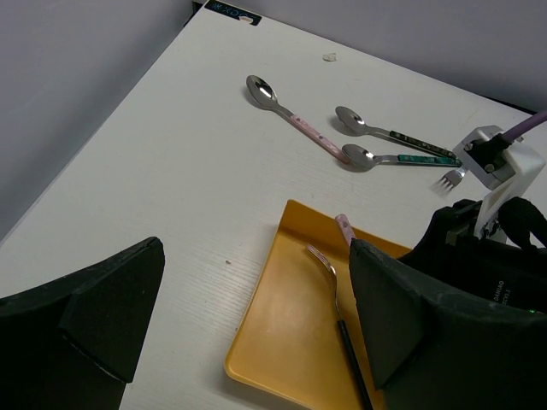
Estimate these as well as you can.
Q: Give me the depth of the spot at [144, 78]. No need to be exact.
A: Roughly 54 cm.
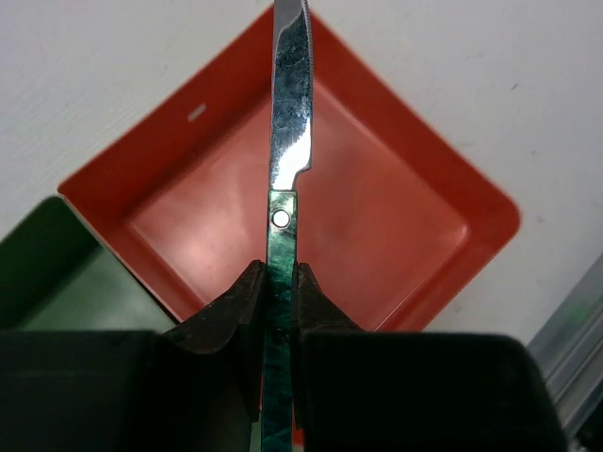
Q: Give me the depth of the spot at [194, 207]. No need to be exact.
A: Roughly 27 cm.
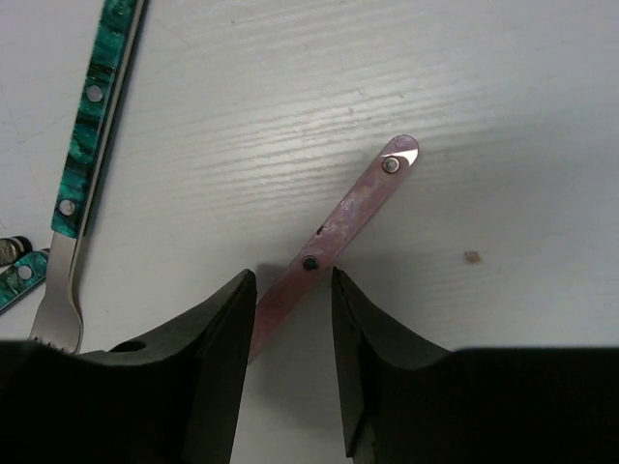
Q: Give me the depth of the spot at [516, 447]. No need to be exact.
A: Roughly 3 cm.
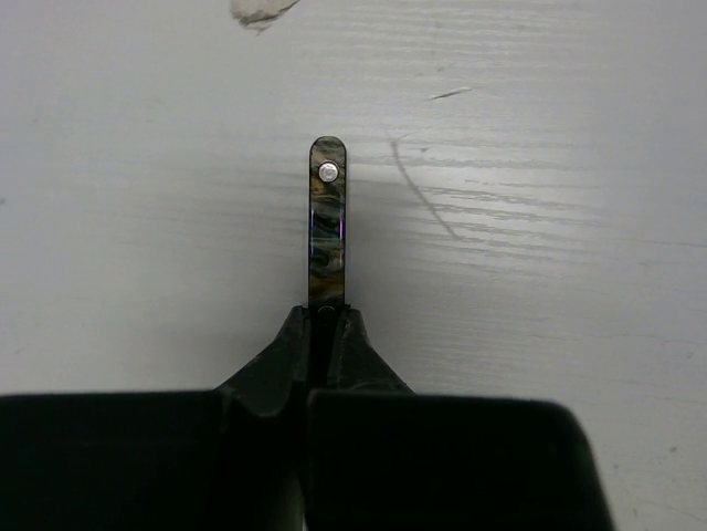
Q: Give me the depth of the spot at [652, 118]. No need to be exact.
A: Roughly 14 cm.
